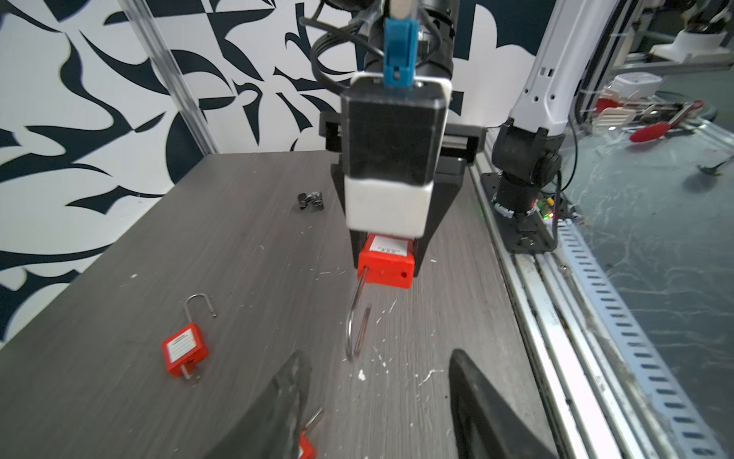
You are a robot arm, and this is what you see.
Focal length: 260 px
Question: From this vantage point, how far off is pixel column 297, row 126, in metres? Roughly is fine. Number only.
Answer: 0.73

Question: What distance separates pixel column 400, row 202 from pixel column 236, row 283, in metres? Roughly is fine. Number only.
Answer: 0.41

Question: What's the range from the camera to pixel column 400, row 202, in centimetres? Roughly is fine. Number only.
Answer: 8

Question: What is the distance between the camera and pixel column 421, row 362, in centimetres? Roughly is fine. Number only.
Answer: 30

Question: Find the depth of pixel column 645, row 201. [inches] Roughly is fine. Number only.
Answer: 18

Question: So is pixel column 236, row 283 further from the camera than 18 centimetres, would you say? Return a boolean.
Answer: True

